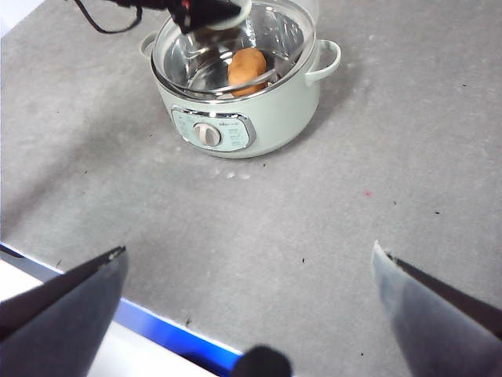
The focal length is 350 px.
Between the orange-brown potato at <247, 68> and the pot at <259, 125>, which sits closer to the tool tip? Answer in a sentence.
Of the orange-brown potato at <247, 68> and the pot at <259, 125>, the manipulator's fingertips sit nearer to the pot.

